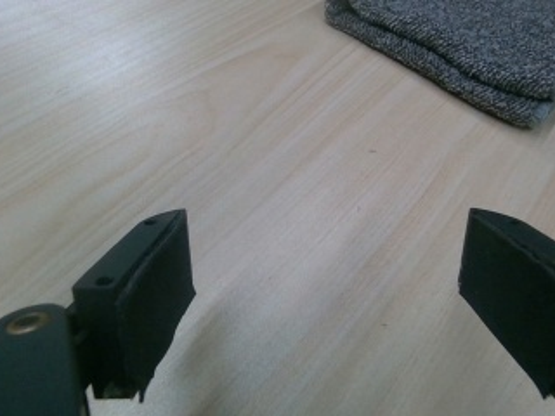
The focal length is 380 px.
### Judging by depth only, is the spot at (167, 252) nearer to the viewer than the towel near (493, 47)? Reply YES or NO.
YES.

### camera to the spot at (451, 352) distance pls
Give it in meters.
0.121 m.

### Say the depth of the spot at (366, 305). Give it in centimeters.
12.8 cm.

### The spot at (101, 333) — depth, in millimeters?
66 mm.

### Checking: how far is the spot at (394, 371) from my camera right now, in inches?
4.6 in.

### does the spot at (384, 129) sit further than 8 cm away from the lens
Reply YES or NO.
YES.

